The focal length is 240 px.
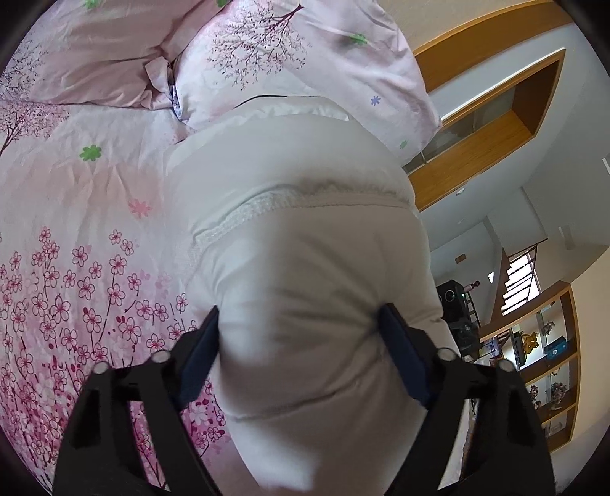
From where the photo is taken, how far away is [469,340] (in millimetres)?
267

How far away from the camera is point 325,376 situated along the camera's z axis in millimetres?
86

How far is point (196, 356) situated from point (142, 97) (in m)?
0.290

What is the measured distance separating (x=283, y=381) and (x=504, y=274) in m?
4.917

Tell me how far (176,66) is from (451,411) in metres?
0.375

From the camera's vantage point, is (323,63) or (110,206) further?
(323,63)

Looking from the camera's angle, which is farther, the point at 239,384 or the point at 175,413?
the point at 239,384

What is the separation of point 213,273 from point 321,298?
1.95 inches

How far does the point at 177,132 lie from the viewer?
0.225 meters

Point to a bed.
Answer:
(76,198)

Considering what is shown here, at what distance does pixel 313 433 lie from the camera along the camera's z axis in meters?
0.075

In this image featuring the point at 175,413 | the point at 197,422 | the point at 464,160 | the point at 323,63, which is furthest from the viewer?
the point at 464,160

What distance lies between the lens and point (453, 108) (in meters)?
0.569

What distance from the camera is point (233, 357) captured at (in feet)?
0.290

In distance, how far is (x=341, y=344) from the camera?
0.094 meters

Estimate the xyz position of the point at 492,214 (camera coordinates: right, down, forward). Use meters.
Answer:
(3.487, -0.628, 3.285)

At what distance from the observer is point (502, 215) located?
10.320ft

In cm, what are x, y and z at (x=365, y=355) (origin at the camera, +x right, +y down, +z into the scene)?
(2.8, 4.9, 9.8)
